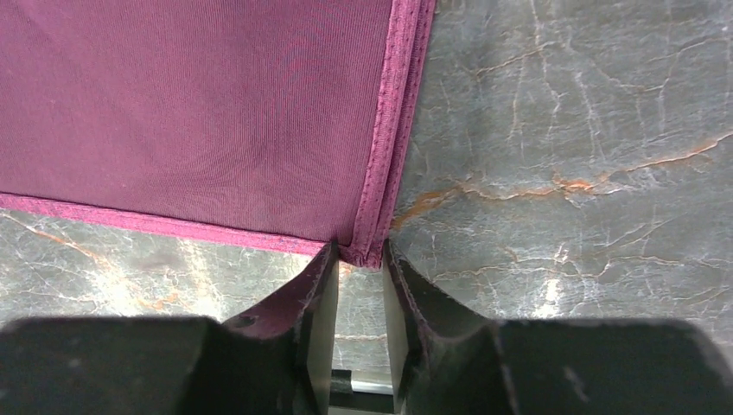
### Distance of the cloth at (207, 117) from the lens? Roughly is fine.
The cloth appears at a camera distance of 13 cm.

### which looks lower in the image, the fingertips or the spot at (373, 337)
In the image, the spot at (373, 337) appears lower than the fingertips.

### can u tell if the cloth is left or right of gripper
With the gripper as reference, the cloth sits to the left.

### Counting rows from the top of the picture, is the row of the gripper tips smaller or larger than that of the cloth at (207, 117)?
The row number is larger for the gripper tips.

